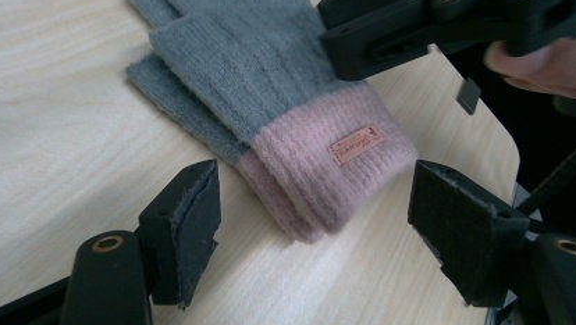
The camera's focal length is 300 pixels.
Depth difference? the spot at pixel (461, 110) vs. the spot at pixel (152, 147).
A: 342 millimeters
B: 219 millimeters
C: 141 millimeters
C
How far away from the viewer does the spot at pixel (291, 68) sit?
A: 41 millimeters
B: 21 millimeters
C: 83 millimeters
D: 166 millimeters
D
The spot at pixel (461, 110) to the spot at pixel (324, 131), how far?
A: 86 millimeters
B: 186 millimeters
B
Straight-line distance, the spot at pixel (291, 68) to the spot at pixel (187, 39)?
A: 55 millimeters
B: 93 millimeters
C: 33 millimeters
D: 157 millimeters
A
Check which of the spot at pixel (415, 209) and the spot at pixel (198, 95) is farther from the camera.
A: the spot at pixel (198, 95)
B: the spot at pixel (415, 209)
A
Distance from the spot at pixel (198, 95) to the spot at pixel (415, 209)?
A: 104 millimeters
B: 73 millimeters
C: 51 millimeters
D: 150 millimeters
A
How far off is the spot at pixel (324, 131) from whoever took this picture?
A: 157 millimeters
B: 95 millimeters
A
